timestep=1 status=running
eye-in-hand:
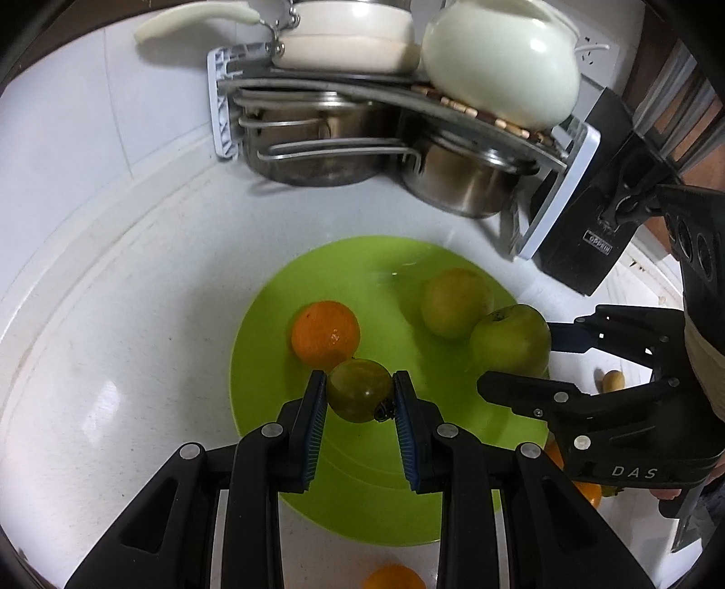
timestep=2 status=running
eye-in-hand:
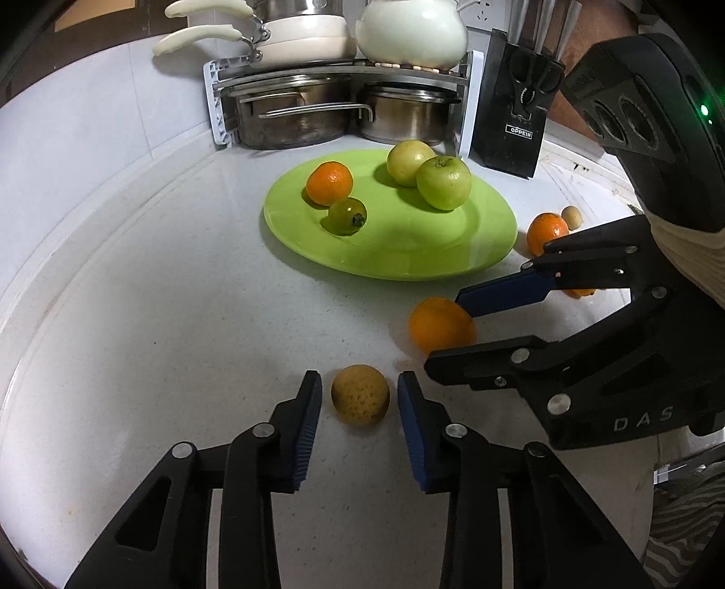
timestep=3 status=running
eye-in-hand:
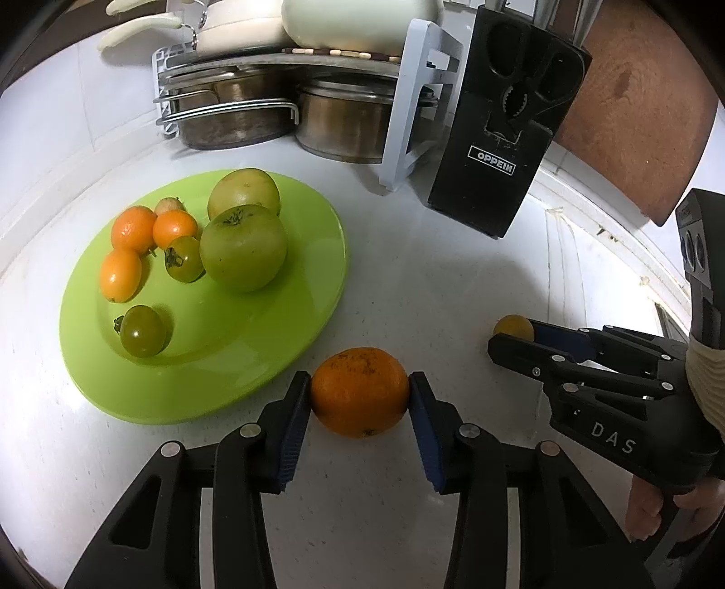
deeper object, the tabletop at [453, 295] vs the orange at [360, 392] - the tabletop
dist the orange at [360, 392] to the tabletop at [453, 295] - 12 cm
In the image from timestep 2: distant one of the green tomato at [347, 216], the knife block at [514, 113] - the knife block
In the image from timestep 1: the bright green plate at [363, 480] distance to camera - 13 cm
